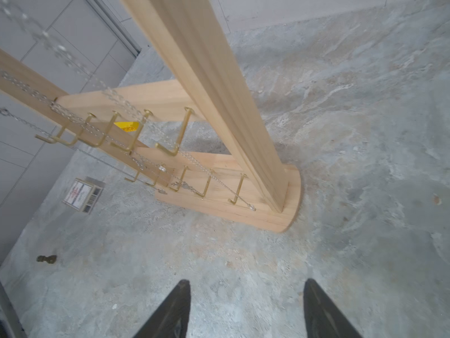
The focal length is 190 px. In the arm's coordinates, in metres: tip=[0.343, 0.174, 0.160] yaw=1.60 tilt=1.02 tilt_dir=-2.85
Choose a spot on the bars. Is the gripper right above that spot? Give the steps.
Bars: at (36, 95)
Where the gripper would land: (297, 289)
Error right in the image ≈ -0.190 m
Error up in the image ≈ 0.150 m
Image right, in the arm's axes = (cos(yaw), sin(yaw)) = (cos(1.60), sin(1.60)) = (-0.029, 1.000)
Image up, in the arm's axes = (-sin(yaw), cos(yaw)) = (-1.000, -0.029)
Move = error right × image right + error up × image up = -0.190 × (-0.029, 1.000) + 0.150 × (-1.000, -0.029) = (-0.144, -0.194) m
New position = tip + move = (0.343, 0.174) + (-0.144, -0.194) = (0.199, -0.020) m
Distance to move = √((-0.144)² + (-0.194)²) = 0.242 m
Lined up (within 0.02 m)? 0.242 ≥ 0.02, so no
